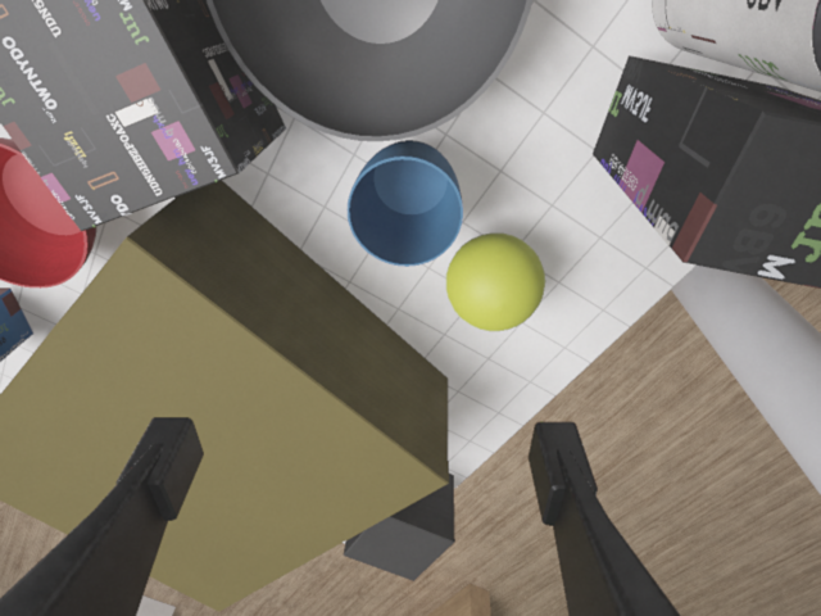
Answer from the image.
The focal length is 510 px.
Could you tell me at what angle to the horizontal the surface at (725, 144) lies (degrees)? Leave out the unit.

90

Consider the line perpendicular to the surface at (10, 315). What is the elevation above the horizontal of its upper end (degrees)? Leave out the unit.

0

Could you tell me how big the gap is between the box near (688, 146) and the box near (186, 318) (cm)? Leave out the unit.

16.5

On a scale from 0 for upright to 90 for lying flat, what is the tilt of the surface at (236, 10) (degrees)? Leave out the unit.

23

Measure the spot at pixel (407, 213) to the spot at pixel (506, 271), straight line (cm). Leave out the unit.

7.0

